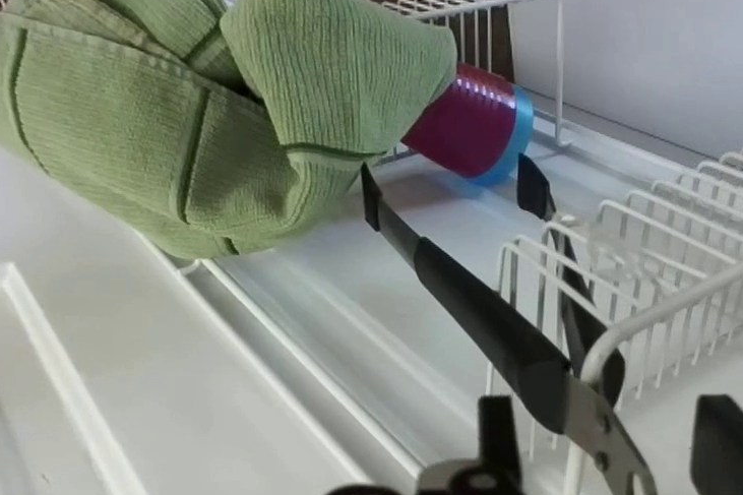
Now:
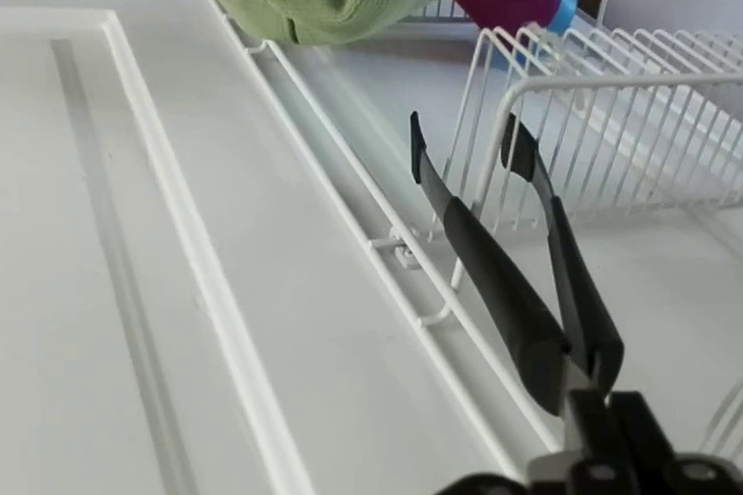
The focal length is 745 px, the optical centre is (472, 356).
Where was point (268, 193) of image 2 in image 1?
[257, 474]
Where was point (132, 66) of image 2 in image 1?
[47, 334]
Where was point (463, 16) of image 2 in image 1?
[408, 147]
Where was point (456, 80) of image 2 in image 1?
[424, 230]
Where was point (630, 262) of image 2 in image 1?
hidden
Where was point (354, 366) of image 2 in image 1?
out of view
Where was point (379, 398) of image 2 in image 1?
out of view
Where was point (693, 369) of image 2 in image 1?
out of view
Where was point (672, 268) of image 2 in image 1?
out of view
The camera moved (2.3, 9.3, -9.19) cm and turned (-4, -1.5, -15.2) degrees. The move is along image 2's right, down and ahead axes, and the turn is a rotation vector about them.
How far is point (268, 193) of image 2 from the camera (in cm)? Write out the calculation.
In image 1: (257, 474)
Lens distortion: small
With the camera's turn undone = (257, 474) rotated by (4, 1.5, 15.2) degrees = (263, 364)
Parallax in y = 364 - 193 = 171 px
Pixels from centre = 364 - 356 = 8 px
Depth = (focal length × move down - pixels from centre × move ahead) / parallax = (745 × 9.3 - 8 × (-9.19)) / 171 = (6928.5 - (-73.52)) / 171 = 7002.02 / 171 = 40.9 cm
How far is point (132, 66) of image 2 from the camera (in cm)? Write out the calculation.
In image 1: (47, 334)
Lens distortion: small
With the camera's turn undone = (47, 334) rotated by (4, 1.5, 15.2) degrees = (96, 175)
Parallax in y = 175 - 66 = 109 px
Pixels from centre = 175 - 356 = -181 px
Depth = (focal length × move down - pixels from centre × move ahead) / parallax = (745 × 9.3 - (-181) × (-9.19)) / 109 = (6928.5 - 1663.39) / 109 = 5265.11 / 109 = 48.3 cm
